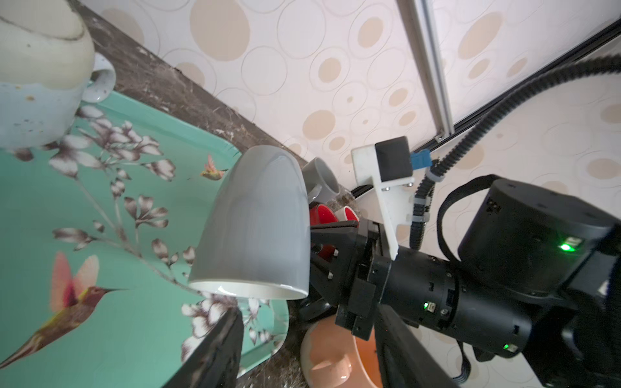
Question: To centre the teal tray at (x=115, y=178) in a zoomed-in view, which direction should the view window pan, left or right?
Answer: left

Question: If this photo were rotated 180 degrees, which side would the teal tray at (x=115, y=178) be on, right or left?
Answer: right

